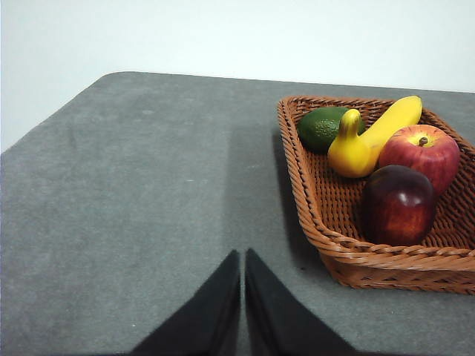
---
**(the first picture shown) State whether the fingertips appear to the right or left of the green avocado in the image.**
left

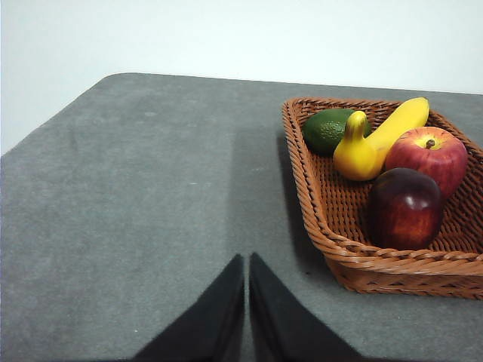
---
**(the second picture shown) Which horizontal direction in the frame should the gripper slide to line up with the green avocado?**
right

